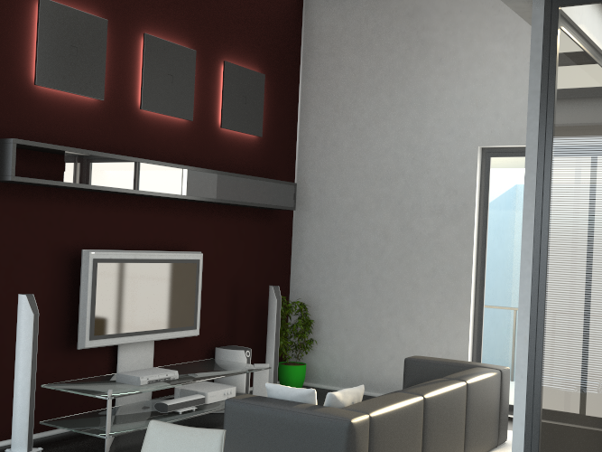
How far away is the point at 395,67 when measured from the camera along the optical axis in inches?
342

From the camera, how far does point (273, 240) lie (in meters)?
9.03

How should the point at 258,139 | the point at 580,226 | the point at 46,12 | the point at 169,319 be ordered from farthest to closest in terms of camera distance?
the point at 258,139, the point at 169,319, the point at 46,12, the point at 580,226

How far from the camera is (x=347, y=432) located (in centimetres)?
446

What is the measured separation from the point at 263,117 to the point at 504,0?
5648 millimetres

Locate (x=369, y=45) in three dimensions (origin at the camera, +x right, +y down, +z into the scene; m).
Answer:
(0.76, -2.00, 8.88)

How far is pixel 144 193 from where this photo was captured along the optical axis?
6.96 meters

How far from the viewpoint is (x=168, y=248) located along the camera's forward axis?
765cm

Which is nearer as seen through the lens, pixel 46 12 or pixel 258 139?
pixel 46 12

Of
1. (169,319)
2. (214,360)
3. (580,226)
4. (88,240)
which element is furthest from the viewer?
(214,360)

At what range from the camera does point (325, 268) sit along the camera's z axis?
29.8ft

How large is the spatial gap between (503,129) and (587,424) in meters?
5.33

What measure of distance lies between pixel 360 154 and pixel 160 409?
12.0ft

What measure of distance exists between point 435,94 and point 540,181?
5.39 m

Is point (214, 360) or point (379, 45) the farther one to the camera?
point (379, 45)

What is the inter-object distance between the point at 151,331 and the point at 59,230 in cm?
124

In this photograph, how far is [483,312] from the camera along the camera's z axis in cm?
811

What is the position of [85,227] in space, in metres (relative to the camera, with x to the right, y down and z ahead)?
(-1.79, 0.01, 6.82)

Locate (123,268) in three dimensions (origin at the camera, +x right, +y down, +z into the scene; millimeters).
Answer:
(-1503, 366, 6919)

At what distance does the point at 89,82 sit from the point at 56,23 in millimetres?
529

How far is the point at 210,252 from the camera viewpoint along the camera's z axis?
816 centimetres

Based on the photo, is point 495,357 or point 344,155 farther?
point 344,155

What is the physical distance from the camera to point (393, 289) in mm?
8587
